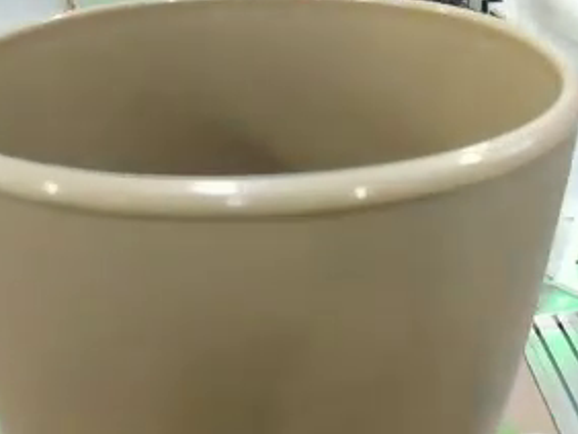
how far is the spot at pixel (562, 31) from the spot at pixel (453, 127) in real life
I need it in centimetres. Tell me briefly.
Estimated: 70.8 cm.

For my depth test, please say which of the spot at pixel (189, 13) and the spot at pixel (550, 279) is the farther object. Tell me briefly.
My answer is the spot at pixel (550, 279).

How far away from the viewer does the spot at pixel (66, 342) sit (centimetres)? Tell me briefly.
Maybe 6.7 cm.

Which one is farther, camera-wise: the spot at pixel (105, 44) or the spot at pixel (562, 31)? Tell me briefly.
That would be the spot at pixel (562, 31).

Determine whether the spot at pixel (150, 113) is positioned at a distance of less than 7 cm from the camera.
no

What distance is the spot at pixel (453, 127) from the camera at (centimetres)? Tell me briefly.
That's 10.8 cm.

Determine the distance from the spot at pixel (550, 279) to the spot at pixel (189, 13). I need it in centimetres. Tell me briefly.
Roughly 82.6 cm in a straight line.

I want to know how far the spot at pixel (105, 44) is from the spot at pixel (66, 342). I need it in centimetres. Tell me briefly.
About 5.6 cm apart.

